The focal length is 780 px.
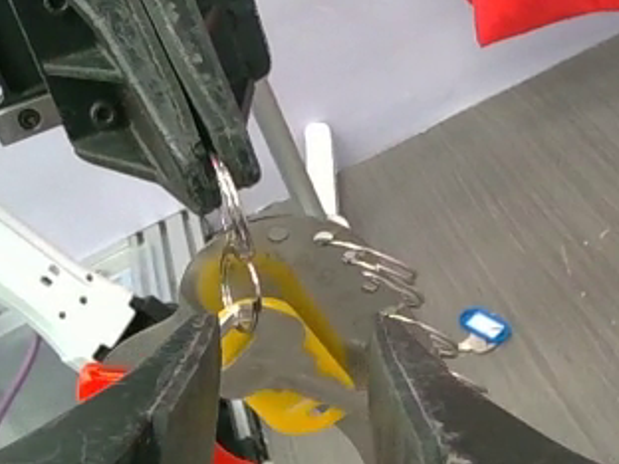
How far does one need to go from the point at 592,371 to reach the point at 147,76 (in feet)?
1.654

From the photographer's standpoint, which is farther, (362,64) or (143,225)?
(143,225)

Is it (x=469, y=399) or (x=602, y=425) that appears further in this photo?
(x=602, y=425)

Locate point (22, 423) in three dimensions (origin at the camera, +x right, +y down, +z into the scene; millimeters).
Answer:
(-287, 192, 774)

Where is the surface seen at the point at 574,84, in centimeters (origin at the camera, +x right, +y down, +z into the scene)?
(27.5, -15.3, 81.1)

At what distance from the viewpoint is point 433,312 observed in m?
0.672

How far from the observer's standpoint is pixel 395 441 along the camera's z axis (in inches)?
3.96

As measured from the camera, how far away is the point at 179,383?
105mm

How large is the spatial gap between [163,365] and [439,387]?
4.0 centimetres

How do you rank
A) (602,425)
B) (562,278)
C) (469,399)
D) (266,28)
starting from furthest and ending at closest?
(266,28), (562,278), (602,425), (469,399)

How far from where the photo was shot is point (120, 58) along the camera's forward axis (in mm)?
157

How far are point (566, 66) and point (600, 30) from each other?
0.181 feet

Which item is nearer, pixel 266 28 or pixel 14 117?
pixel 14 117

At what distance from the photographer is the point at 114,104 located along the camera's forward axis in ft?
0.654

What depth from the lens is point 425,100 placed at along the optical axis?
0.903 m

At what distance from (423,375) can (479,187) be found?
0.671 m

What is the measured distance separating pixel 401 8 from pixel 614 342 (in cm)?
42.2

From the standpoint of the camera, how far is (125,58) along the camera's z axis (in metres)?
0.156

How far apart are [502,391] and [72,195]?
51.8cm

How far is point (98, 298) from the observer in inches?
22.19

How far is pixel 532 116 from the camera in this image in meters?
0.801

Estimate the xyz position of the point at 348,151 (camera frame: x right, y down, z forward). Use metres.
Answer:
(0.046, -0.095, 0.923)

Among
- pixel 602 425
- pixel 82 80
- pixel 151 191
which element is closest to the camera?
pixel 82 80
